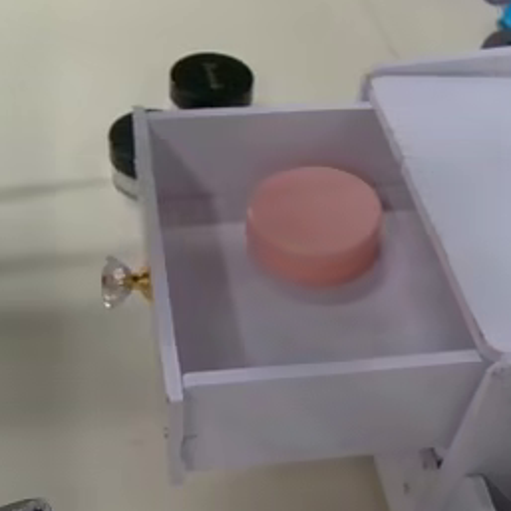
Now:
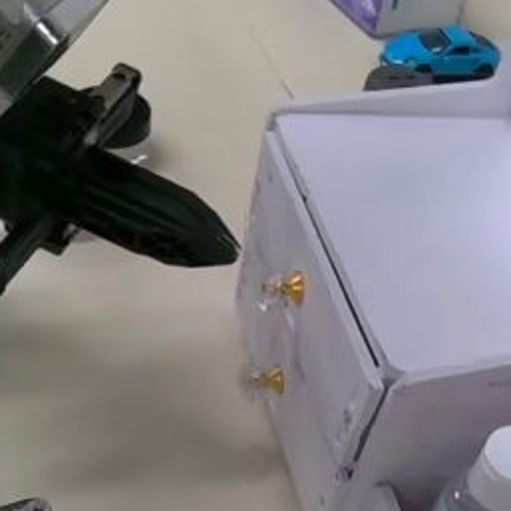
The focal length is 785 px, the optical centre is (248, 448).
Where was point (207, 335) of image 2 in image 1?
hidden
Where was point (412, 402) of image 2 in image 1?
out of view
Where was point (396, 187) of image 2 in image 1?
[502, 155]
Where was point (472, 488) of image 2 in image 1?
out of view
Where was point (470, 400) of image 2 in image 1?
out of view
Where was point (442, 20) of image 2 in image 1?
out of view
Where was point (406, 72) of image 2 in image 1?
out of view
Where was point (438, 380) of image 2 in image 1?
out of view
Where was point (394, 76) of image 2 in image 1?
out of view
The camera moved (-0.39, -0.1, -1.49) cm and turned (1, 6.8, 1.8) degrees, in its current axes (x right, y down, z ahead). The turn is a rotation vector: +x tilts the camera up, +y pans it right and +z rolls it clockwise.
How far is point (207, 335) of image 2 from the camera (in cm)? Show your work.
Match in image 1: hidden, so can't triangulate
Depth ≈ 42.1 cm
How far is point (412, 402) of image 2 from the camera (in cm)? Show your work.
Match in image 1: out of view, so can't triangulate
Depth ≈ 26.4 cm
